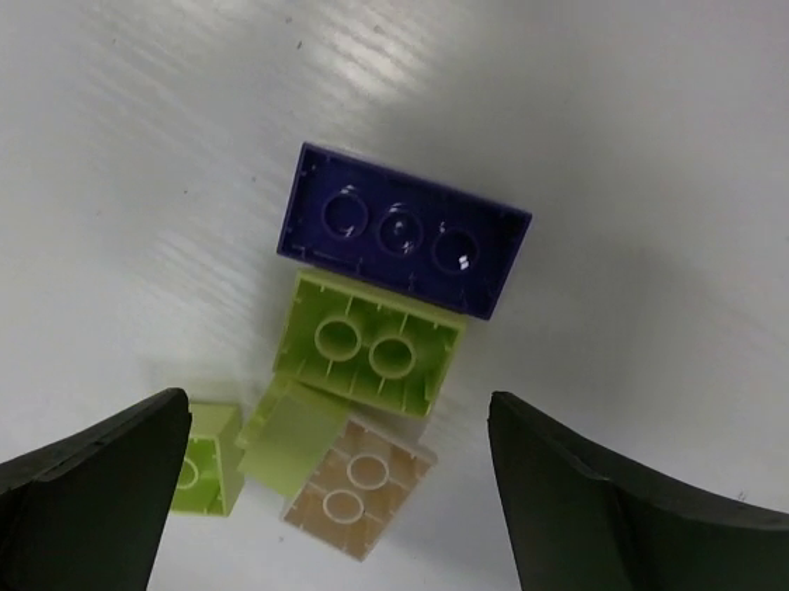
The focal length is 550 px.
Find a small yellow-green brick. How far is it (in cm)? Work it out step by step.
Pixel: (204, 472)
Endpoints: (203, 514), (224, 403)
Apparent size = sqrt((224 - 203)^2 + (514 - 403)^2) = 113 px
Real size ≈ 3.6 cm
Depth = focal length * real size / apparent size = 550 * 3.6 / 113 = 17.5 cm
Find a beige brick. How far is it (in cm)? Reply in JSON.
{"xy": [361, 494], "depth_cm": 17.1}
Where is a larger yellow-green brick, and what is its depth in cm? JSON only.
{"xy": [367, 348], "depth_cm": 15.8}
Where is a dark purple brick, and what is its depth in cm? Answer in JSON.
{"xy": [403, 233], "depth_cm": 15.2}
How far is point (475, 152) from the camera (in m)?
0.151
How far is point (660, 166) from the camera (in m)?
0.147
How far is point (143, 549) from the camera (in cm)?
12.0
